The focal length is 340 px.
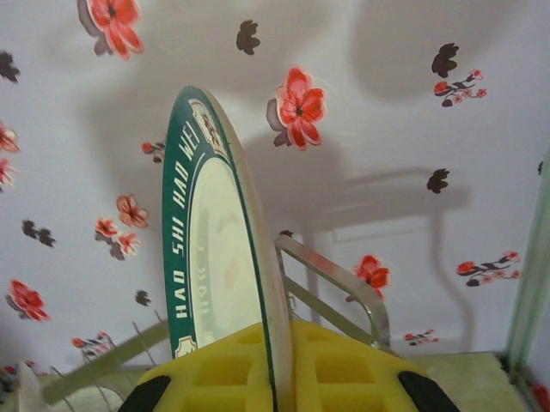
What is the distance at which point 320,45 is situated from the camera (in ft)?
1.467

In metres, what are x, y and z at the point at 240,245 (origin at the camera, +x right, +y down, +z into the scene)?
(-0.016, 0.017, 0.145)

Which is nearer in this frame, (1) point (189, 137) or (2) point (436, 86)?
(1) point (189, 137)

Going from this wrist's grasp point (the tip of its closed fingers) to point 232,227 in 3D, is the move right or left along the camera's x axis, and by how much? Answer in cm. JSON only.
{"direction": "left", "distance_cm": 2.1}

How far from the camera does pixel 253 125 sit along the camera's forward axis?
50.7cm

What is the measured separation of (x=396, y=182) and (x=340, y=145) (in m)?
0.110

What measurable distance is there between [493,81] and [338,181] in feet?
0.826

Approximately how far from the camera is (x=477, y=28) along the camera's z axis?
1.386 feet

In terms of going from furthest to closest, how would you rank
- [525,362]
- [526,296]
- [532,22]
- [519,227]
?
[525,362] → [526,296] → [519,227] → [532,22]

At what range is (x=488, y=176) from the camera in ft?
1.684

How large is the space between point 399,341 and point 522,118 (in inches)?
18.68

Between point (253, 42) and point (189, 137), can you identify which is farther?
point (253, 42)

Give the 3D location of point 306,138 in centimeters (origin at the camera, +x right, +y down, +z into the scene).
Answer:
(4.4, -10.4, 51.0)

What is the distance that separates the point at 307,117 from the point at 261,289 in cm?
45.7

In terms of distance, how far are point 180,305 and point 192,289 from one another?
0.018 meters

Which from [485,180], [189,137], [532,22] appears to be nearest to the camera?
[189,137]

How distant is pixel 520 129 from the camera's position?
1.560 feet

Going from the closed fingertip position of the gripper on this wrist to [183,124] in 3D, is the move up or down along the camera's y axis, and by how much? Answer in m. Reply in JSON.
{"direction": "up", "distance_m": 0.073}

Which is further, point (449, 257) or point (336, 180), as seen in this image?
point (449, 257)

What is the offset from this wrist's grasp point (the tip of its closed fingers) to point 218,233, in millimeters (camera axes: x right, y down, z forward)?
(-30, -24, 70)

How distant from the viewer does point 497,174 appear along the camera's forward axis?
51.1 centimetres

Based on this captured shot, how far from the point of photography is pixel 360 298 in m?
0.340

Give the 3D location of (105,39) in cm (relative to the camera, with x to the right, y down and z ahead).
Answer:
(-24.1, -23.5, 46.3)

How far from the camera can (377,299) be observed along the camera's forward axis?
1.125ft

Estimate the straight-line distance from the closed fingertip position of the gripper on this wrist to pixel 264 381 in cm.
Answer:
3.2

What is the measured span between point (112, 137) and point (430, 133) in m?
0.492

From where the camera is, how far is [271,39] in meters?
0.448
